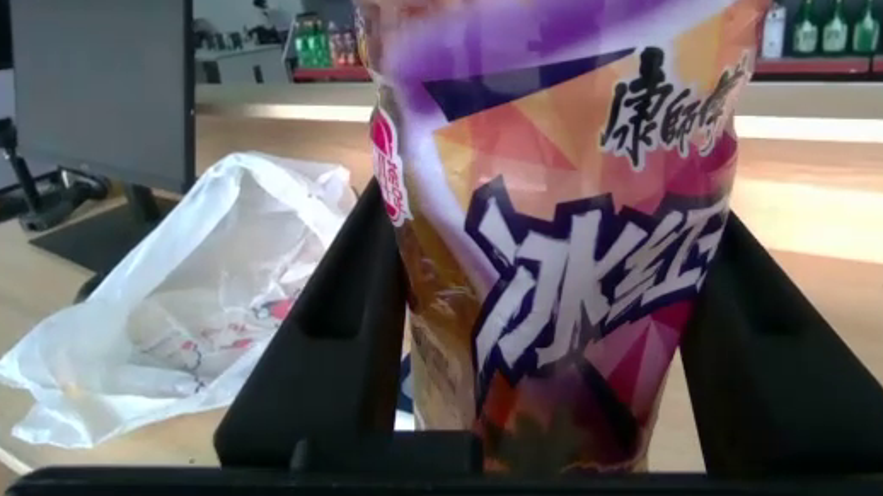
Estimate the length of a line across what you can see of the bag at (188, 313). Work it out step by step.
Actual span ≈ 34.6 cm
Edges: (46, 442), (346, 170)
Span in the image = √((346 − 46)² + (442 − 170)²) = 405 px
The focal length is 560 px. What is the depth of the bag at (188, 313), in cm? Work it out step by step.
Distance from the camera = focal length × actual span / span in the image = 560 × 34.6 / 405 = 47.8 cm
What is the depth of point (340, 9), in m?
2.463
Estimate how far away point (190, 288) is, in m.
0.579
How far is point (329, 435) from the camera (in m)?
0.065
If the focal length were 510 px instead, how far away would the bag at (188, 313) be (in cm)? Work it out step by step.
Distance from the camera = focal length × actual span / span in the image = 510 × 34.6 / 405 = 43.6 cm
